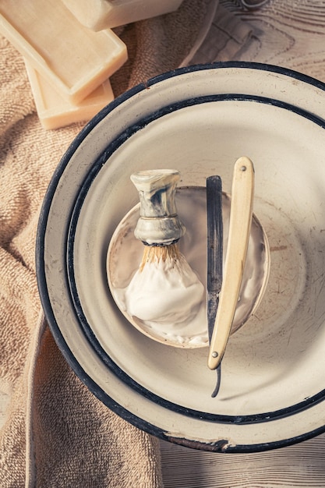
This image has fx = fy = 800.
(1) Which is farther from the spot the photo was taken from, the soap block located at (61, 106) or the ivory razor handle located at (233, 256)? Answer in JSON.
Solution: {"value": "soap block"}
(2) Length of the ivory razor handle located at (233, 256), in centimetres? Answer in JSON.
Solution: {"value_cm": 14.1}
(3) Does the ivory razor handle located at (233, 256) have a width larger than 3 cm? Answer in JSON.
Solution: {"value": false}
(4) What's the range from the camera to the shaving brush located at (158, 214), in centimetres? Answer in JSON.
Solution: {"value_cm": 54.1}
